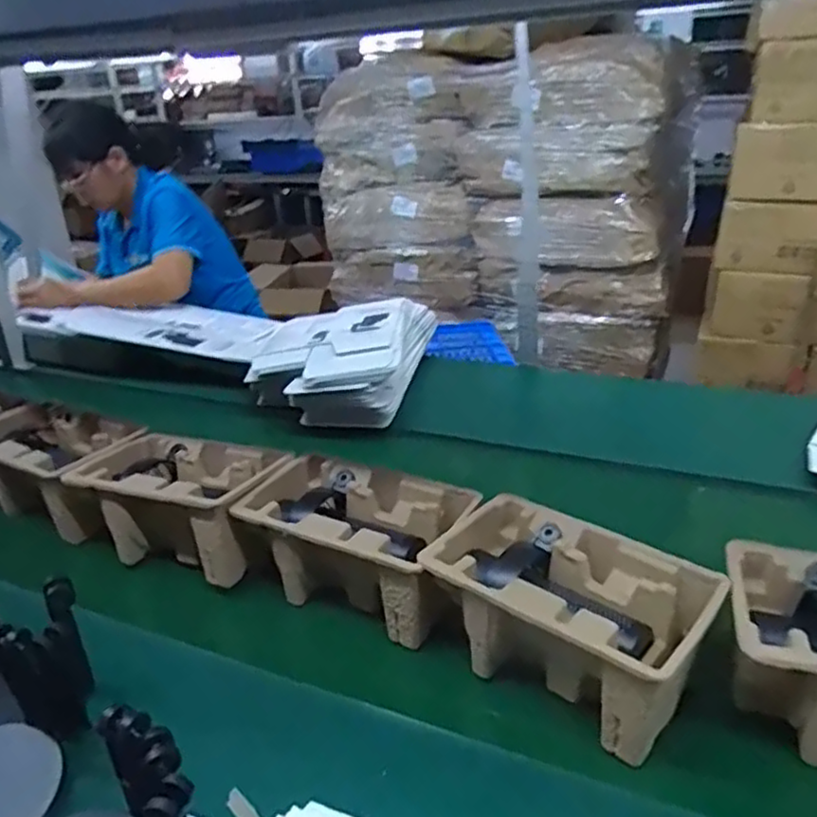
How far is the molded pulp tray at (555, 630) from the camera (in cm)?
59.7
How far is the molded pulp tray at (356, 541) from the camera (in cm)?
70.7
